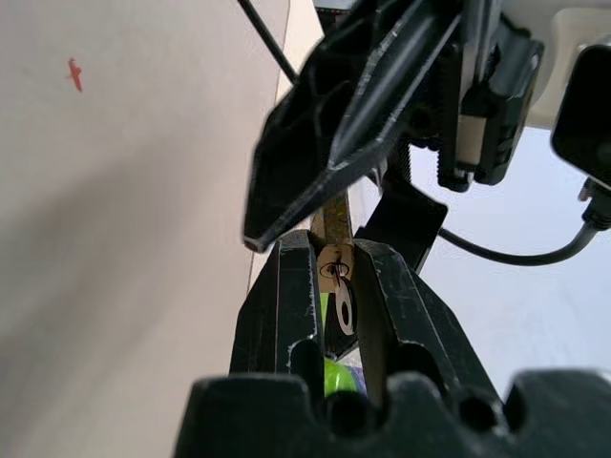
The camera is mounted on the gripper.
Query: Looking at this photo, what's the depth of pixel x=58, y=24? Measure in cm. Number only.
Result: 17.9
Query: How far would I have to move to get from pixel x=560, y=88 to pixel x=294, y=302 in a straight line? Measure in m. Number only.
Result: 0.121
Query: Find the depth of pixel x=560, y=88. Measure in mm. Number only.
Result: 125
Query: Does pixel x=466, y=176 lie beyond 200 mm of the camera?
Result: nope
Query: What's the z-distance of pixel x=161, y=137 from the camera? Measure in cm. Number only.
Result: 25.0
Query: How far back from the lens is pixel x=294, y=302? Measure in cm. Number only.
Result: 6.7
